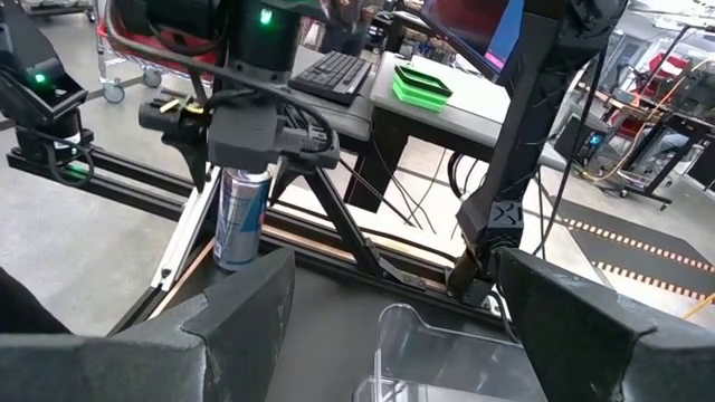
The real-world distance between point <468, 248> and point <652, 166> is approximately 494 cm.
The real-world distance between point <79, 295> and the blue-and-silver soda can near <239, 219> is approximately 124 cm.
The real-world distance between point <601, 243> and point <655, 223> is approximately 122 cm.
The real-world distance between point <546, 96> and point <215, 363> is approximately 39 cm.
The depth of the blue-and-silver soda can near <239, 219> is 41 cm.
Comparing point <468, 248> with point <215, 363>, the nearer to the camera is point <215, 363>.
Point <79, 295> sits 126 cm from the camera.
